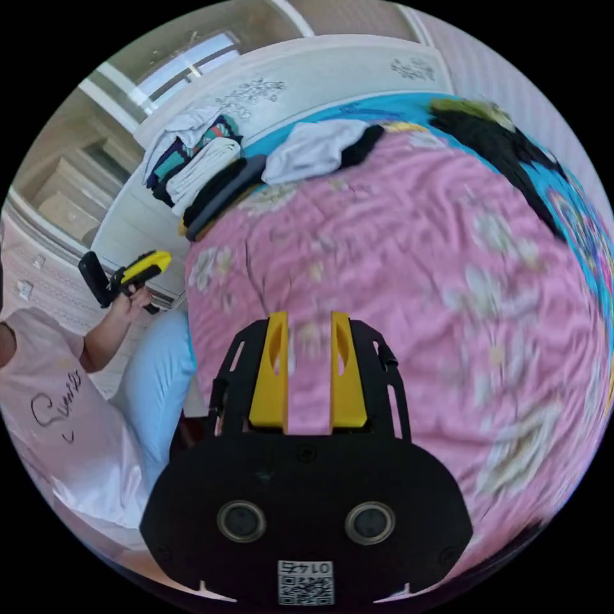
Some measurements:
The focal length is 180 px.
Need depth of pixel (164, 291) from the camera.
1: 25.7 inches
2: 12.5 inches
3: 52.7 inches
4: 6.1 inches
3
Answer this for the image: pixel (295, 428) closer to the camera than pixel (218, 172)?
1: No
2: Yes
2
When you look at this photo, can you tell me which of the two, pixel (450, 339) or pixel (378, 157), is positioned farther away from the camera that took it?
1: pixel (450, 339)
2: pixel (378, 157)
2
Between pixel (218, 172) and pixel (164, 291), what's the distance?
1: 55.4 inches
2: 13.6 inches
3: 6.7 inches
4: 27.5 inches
1
